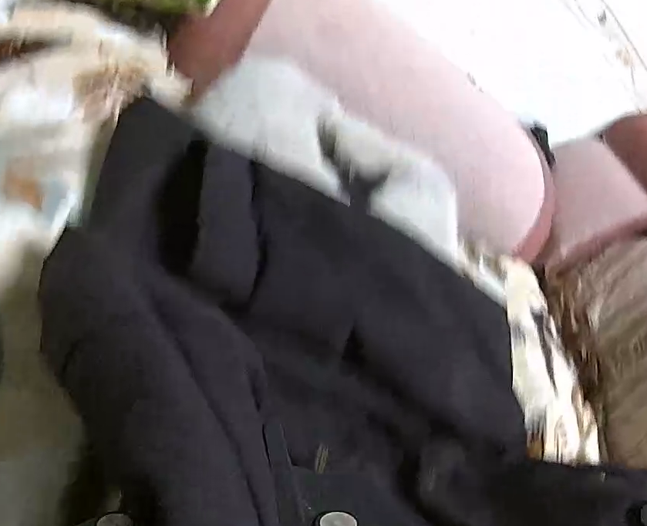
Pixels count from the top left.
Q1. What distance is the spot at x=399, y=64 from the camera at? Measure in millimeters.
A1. 674 millimeters.

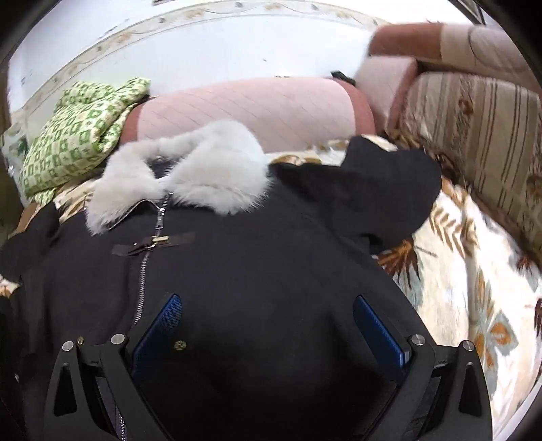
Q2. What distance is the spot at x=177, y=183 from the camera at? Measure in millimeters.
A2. 281 millimeters.

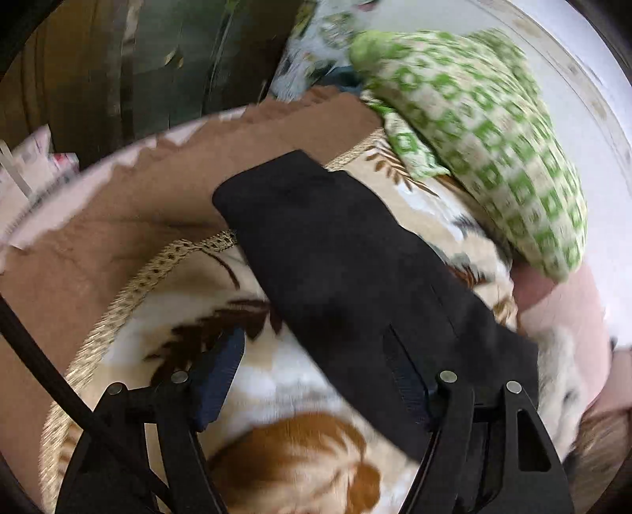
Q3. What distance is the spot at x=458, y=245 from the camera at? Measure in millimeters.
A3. 307 millimeters.

